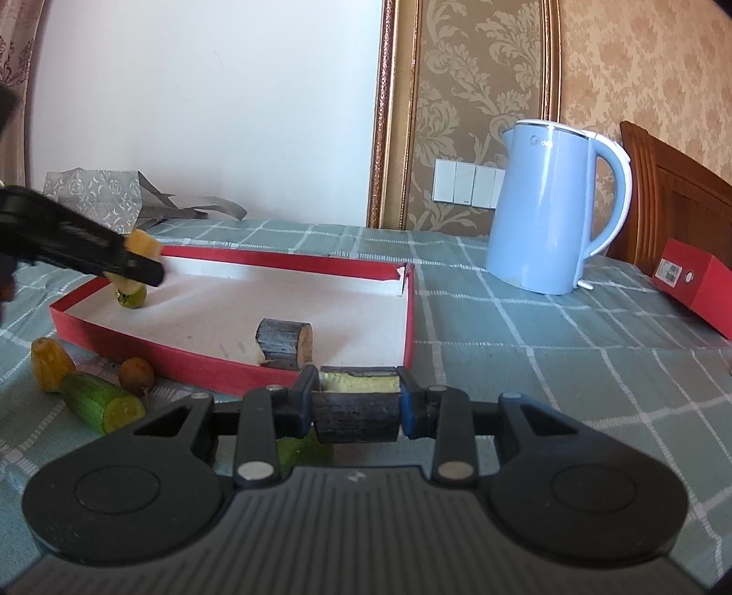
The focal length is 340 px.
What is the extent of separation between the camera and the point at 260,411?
80mm

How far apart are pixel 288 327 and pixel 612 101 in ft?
3.136

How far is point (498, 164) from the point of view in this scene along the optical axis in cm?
65.0

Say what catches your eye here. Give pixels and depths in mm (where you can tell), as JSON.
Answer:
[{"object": "blue kettle", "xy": [549, 206], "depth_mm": 387}, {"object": "red box", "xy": [696, 284]}, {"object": "small brown fruit", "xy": [136, 374], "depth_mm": 189}]

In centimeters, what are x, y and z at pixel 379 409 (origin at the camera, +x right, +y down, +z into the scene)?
(0.9, 4.2, 11.4)

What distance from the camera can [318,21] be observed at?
618 millimetres

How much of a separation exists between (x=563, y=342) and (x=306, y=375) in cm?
29.1

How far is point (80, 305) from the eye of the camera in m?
0.258

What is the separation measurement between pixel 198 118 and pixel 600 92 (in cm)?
103.3

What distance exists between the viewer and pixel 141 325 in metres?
0.270

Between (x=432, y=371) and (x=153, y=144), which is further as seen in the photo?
(x=153, y=144)

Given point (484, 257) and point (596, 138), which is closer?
point (596, 138)

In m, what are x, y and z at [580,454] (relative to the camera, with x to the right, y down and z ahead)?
(0.046, 0.034, 0.053)

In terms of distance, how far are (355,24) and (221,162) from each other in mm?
472

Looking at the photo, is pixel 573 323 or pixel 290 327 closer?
pixel 290 327

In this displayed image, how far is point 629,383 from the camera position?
23.1 centimetres

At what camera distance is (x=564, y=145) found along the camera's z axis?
353 millimetres

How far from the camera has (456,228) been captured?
0.709m
